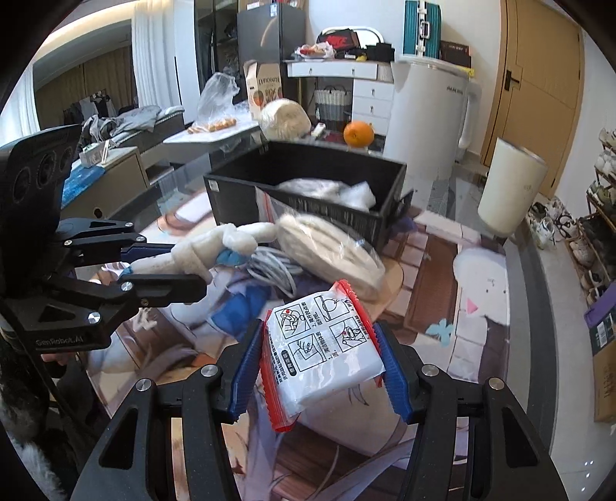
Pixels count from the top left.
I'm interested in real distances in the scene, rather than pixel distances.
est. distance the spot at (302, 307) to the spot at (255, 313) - 8.8 cm
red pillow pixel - red pillow not found
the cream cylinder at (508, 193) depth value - 22.1 cm
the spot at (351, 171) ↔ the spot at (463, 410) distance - 25.3 cm
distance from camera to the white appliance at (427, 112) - 29.5 cm
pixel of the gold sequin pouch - not in frame
